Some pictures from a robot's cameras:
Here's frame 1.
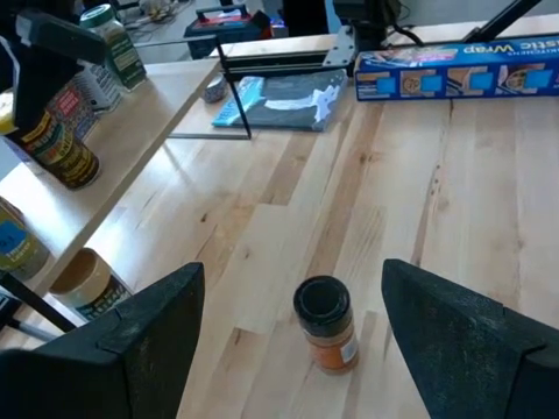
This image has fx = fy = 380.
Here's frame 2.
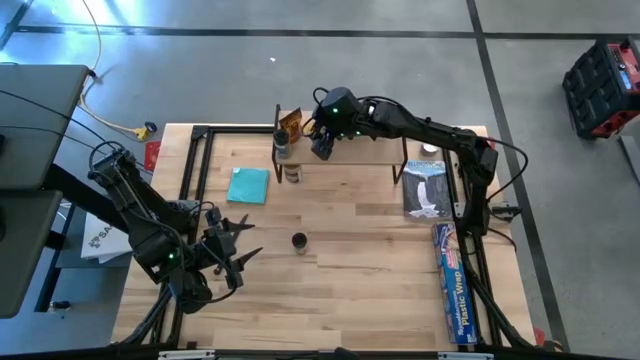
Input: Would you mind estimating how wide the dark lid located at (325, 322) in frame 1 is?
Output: 43 mm
